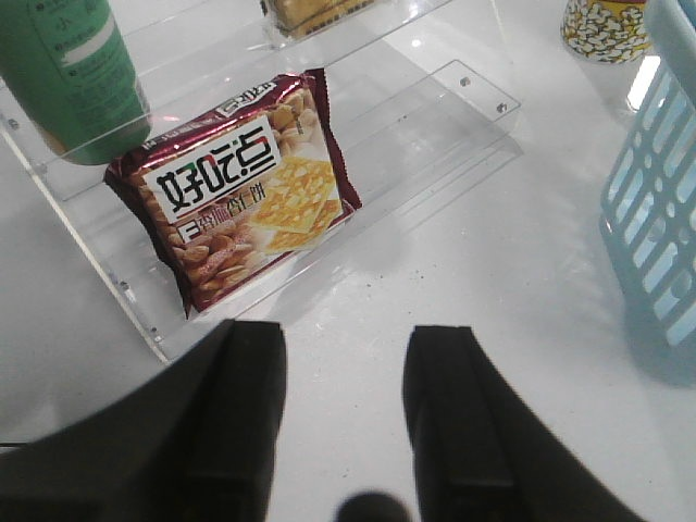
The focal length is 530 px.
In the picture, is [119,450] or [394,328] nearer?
[119,450]

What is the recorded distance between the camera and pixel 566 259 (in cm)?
40.7

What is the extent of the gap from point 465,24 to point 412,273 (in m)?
0.314

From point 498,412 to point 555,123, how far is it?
0.453 metres

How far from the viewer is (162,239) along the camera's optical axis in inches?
12.63

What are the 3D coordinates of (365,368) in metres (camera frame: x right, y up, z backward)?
(0.011, -0.088, -0.359)

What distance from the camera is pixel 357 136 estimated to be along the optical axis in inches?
18.87

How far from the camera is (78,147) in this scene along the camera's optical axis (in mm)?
307

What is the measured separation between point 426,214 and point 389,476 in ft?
0.651

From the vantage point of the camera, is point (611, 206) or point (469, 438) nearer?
point (469, 438)

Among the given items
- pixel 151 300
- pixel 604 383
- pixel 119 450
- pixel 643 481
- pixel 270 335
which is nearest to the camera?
pixel 119 450

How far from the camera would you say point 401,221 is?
1.401 feet

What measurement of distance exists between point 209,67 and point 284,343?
0.475m

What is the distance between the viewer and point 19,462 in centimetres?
6.6

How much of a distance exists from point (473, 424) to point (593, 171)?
426 mm

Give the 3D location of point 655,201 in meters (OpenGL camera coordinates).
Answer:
(0.191, 0.022, -0.336)

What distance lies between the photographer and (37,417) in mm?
343

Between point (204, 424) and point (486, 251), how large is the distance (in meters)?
0.351

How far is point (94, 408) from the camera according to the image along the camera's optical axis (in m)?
0.346

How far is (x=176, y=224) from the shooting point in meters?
0.316

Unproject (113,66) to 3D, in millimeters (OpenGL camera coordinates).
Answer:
(-127, 92, -290)

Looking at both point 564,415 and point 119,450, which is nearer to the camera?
point 119,450

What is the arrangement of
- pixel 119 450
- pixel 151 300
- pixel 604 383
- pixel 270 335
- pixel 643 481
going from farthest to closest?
pixel 151 300, pixel 604 383, pixel 643 481, pixel 270 335, pixel 119 450
